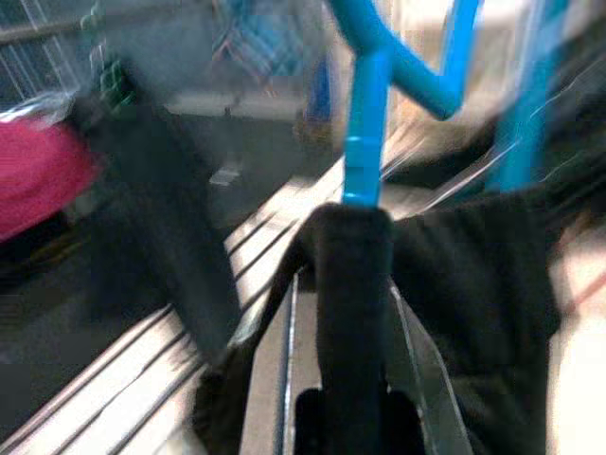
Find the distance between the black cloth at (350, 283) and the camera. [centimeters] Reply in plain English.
Measured from the camera, the black cloth at (350, 283) is 6.6 cm away.

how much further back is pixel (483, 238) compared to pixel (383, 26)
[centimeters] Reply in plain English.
Pixel (483, 238) sits deeper in the scene than pixel (383, 26), by 4.6 cm.

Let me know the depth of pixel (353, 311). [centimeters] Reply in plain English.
From the viewpoint of this photo, pixel (353, 311) is 6.5 cm away.

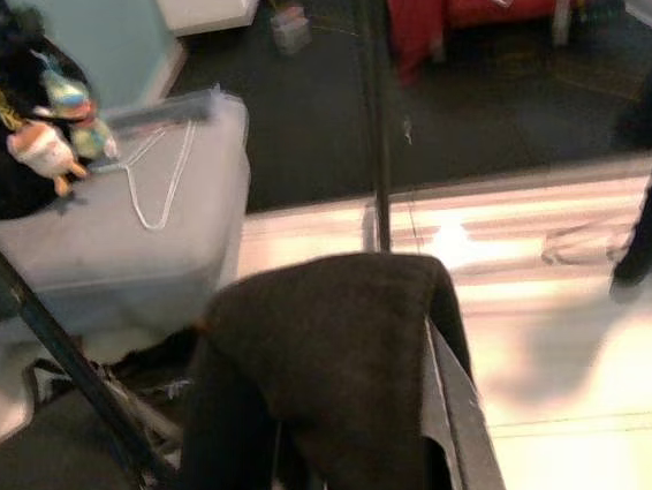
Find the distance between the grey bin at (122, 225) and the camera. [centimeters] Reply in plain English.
Measured from the camera, the grey bin at (122, 225) is 80.6 cm away.

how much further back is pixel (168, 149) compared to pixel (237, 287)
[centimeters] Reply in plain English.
Pixel (168, 149) sits deeper in the scene than pixel (237, 287), by 83.9 cm.

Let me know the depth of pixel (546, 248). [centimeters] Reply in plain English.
From the viewpoint of this photo, pixel (546, 248) is 104.9 cm away.

